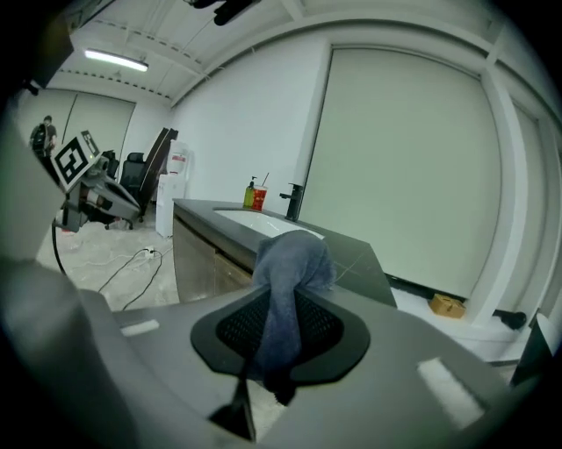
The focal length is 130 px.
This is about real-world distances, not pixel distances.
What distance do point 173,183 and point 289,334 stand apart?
79.06 inches

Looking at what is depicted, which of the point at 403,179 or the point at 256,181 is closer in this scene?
the point at 403,179

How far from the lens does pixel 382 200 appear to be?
2.345 ft

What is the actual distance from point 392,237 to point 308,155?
80.4cm

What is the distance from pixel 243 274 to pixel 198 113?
7.836ft

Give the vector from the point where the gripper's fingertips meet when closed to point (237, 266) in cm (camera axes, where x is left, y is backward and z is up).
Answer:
(11.0, -20.8, -6.4)

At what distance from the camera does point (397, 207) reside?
669mm

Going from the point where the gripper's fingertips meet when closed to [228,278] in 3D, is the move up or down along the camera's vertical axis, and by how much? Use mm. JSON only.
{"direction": "down", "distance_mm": 110}

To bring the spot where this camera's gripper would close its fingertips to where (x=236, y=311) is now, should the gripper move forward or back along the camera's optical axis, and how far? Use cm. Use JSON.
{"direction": "back", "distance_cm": 4.7}

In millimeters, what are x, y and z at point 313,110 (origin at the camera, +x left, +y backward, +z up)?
(-219, -782, 790)

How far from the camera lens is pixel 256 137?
0.954 metres

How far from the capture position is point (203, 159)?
1341 millimetres

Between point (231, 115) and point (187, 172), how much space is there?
0.997 meters

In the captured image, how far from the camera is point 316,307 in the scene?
2.84 inches

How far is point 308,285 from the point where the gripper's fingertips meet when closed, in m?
0.028

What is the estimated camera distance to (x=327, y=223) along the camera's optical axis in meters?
0.904

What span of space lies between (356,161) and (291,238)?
911mm

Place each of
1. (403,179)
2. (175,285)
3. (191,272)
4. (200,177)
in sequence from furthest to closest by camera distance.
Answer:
(200,177), (175,285), (403,179), (191,272)

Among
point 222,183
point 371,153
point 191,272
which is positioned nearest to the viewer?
point 191,272

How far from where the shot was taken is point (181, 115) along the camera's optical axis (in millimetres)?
1845

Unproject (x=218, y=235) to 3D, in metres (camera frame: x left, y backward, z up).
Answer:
(0.180, -0.340, -0.043)

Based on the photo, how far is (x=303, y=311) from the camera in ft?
0.273

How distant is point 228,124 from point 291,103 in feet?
2.309

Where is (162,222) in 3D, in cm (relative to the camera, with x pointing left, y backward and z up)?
(162.9, -140.1, -3.1)

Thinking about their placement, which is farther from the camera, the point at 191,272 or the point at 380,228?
the point at 380,228

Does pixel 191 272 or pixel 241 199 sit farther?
pixel 241 199

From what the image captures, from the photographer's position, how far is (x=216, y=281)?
1.212ft
